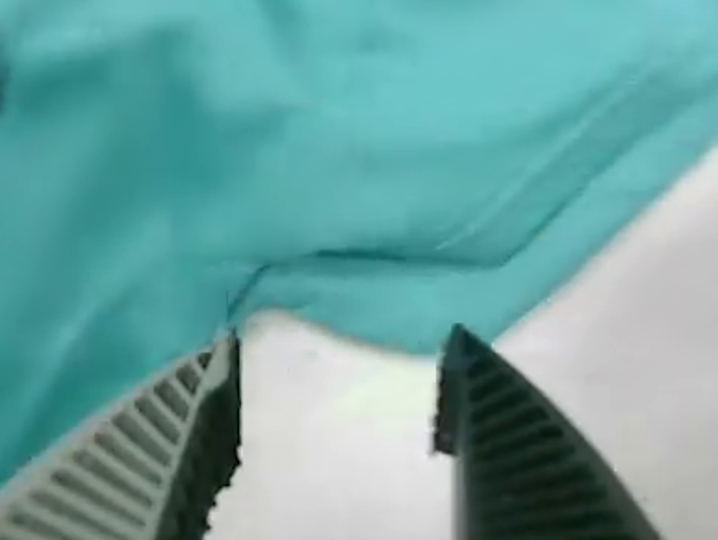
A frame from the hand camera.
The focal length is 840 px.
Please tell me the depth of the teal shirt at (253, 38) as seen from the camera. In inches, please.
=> That's 8.2 inches.
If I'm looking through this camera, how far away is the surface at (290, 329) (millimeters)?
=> I'd estimate 225 millimeters.
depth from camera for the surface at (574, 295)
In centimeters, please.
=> Close to 22.0 centimeters.
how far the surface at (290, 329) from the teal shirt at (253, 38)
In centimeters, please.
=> About 7.7 centimeters, straight-line.
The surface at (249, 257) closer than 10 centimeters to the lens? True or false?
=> false
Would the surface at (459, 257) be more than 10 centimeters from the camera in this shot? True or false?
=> true
